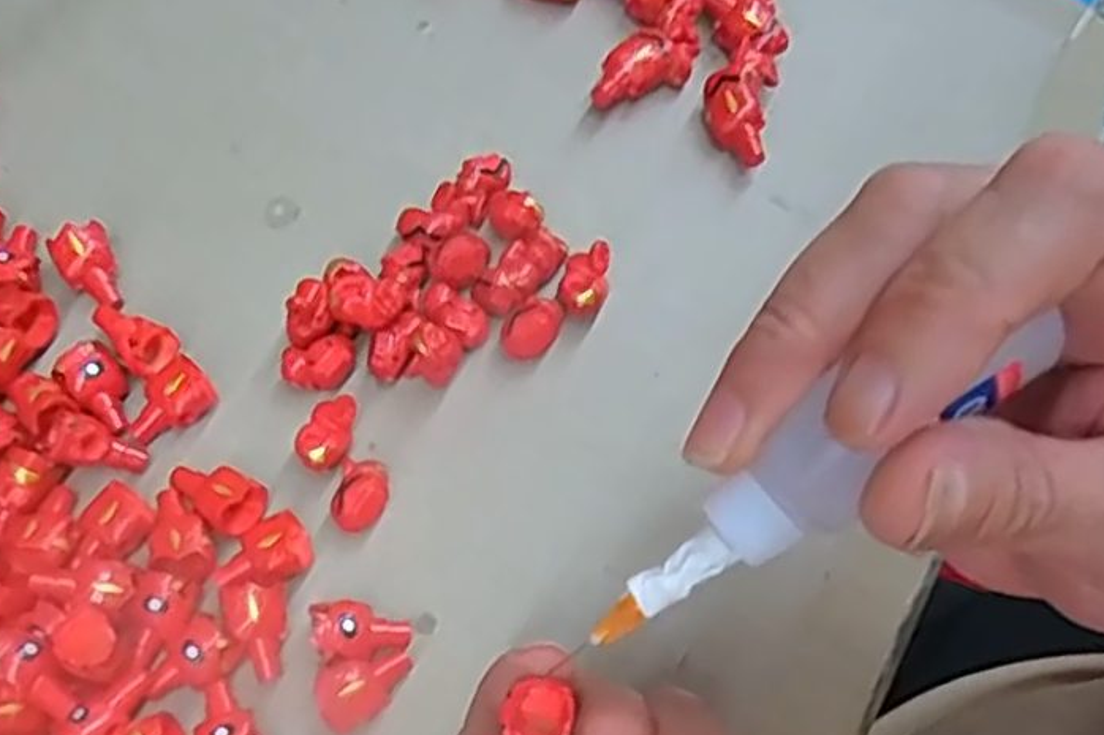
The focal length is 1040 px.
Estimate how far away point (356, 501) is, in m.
0.28
